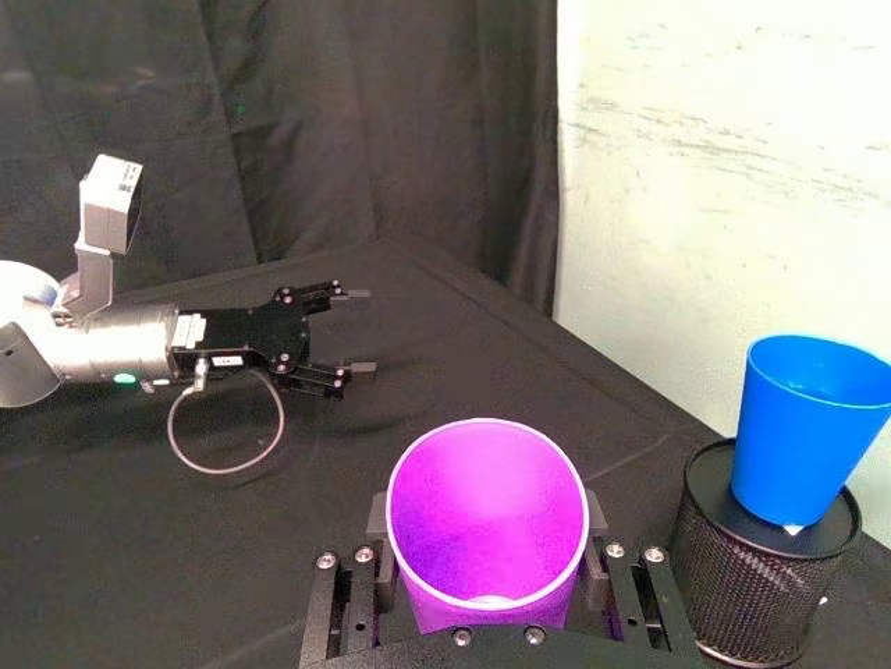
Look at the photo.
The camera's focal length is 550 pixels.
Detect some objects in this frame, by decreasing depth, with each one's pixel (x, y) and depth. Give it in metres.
black mesh container: [752, 590]; 0.275 m
blue cup: [812, 407]; 0.231 m

